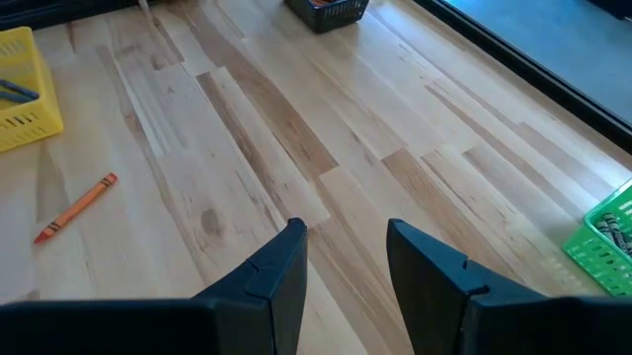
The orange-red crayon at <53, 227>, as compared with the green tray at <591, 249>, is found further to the left in the image.
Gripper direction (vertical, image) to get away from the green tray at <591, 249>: up.
